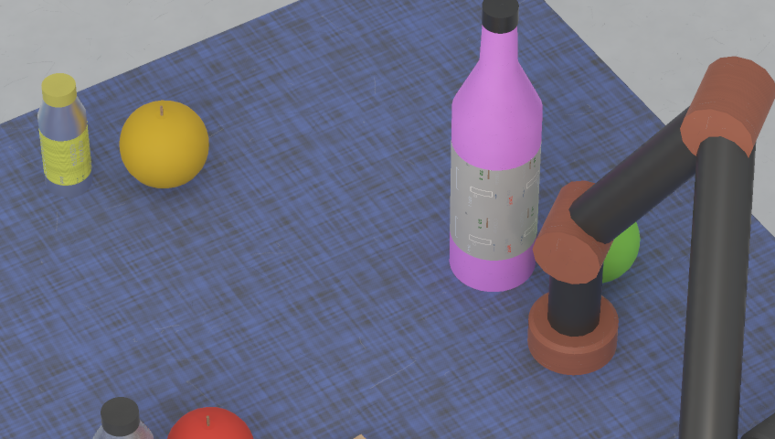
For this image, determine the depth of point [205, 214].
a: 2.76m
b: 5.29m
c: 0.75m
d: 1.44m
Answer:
a
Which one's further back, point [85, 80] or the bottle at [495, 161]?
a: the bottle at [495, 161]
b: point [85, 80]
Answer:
b
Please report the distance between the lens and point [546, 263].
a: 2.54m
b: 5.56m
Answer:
a
